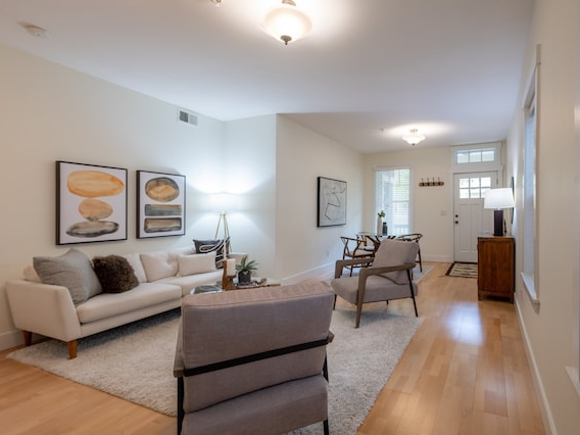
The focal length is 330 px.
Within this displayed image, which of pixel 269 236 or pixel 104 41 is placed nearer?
pixel 104 41

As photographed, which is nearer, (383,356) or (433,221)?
(383,356)

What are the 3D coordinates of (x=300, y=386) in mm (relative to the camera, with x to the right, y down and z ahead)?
(51, 825, 1623)

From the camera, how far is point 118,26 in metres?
2.79

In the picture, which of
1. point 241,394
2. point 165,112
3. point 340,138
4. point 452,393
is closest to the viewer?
point 241,394

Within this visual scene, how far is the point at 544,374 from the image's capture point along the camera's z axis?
6.74ft

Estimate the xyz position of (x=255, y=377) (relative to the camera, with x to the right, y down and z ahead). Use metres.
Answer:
(-0.16, 0.73, 1.51)

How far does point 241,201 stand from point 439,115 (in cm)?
353

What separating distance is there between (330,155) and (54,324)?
5.64 meters

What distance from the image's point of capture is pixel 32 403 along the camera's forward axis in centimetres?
217

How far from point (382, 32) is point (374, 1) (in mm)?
463

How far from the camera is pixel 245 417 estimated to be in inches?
57.3

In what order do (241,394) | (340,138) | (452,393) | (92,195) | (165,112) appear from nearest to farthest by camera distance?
(241,394), (452,393), (92,195), (165,112), (340,138)

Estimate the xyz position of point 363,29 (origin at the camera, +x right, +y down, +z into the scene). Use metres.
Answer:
(0.63, -1.63, 2.89)

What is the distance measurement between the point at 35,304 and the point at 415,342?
3496 mm

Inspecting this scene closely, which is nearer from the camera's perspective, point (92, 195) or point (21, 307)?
point (21, 307)

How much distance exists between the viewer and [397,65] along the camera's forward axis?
3615mm

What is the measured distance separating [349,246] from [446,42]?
17.9ft

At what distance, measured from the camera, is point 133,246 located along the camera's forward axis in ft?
13.9

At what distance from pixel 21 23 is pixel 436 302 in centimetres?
545

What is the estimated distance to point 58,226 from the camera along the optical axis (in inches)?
135

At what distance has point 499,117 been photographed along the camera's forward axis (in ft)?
18.5

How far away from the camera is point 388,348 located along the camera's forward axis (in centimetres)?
304
